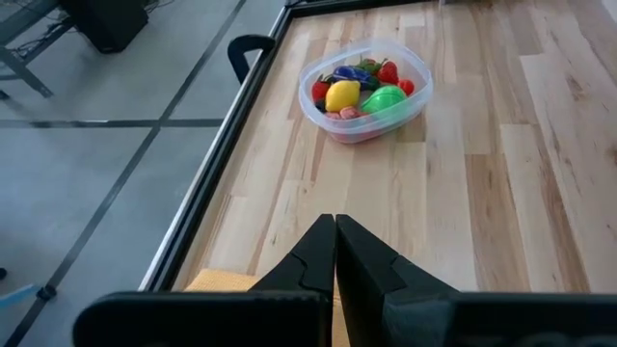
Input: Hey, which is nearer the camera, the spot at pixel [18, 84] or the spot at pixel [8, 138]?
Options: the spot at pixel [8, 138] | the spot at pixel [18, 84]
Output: the spot at pixel [8, 138]
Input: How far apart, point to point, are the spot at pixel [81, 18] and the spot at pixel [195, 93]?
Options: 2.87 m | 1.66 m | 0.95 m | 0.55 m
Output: 1.66 m
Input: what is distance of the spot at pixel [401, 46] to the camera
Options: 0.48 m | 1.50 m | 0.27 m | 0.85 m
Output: 0.48 m
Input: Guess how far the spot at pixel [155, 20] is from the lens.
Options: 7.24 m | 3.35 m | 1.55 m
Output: 3.35 m
